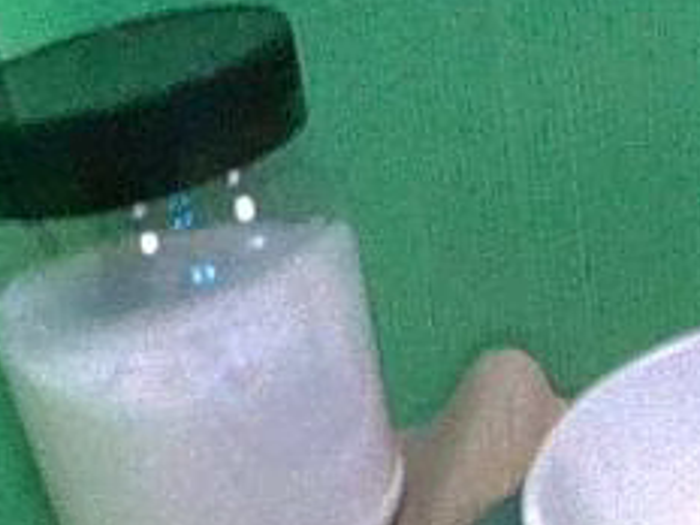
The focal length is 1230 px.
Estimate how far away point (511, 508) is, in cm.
30.9
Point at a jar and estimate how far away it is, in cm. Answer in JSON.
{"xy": [176, 303], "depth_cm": 29.8}
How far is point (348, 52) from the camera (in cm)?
35.9
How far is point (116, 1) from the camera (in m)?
0.359
